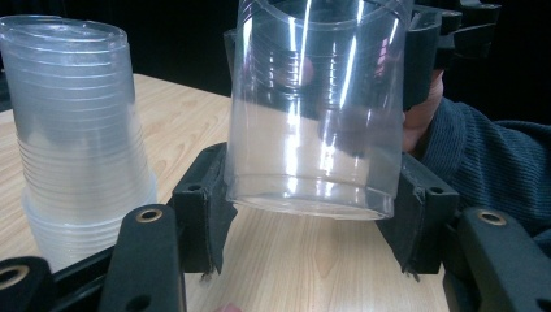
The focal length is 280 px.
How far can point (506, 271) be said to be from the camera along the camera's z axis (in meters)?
0.053

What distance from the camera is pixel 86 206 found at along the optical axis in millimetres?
148

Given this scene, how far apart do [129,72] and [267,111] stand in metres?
0.108

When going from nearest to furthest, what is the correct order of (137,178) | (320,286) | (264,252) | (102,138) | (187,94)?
(102,138), (137,178), (320,286), (264,252), (187,94)

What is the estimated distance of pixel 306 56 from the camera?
0.074m

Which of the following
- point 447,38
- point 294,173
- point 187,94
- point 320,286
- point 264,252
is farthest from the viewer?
point 187,94

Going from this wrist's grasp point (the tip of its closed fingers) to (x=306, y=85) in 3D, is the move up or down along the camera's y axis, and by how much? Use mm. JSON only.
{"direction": "up", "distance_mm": 26}

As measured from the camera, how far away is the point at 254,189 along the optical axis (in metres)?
0.078

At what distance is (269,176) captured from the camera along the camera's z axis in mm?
76

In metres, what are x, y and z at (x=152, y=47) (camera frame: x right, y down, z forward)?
(-0.524, -0.465, 1.198)

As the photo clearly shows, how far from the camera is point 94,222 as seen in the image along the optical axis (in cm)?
15.3

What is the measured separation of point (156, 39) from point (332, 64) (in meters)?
1.297

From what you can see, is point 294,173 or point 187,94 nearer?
point 294,173

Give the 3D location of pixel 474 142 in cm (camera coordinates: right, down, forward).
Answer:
(17.7, -1.2, 24.8)

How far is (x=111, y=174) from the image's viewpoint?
15.1cm

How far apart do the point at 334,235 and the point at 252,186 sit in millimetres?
252

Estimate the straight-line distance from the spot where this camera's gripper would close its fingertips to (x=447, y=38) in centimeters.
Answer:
8.6

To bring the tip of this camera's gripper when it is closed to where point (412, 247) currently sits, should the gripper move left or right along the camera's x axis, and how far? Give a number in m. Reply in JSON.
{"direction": "right", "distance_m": 0.029}

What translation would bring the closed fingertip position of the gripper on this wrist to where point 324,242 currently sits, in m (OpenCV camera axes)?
(0.041, 0.083, 0.182)

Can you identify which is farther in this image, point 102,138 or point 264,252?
point 264,252

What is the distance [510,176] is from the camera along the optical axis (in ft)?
0.800

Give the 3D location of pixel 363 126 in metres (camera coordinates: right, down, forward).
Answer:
(0.024, -0.008, 0.076)

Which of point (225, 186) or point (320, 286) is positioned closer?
point (225, 186)

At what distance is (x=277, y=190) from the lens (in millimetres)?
75

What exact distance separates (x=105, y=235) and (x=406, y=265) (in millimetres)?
155

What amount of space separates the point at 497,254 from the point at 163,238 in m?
0.070

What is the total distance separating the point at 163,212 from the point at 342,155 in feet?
0.160
